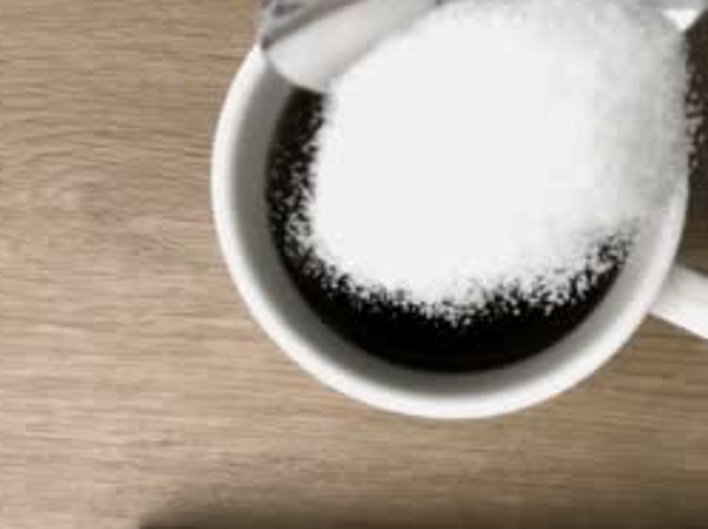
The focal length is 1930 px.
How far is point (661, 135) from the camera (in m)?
0.366
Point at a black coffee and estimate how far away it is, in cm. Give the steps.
Location: (390, 317)
Endpoints: (268, 194), (521, 359)
Size in pixels = √((521 − 268)² + (359 − 194)²) = 302 px
True size ≈ 6.1 cm
Distance = focal length × true size / size in pixels = 1930 × 6.1 / 302 = 39.0 cm
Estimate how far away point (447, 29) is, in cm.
35.2
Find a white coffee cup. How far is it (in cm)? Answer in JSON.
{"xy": [422, 385], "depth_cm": 37.1}
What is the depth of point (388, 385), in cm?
36.9
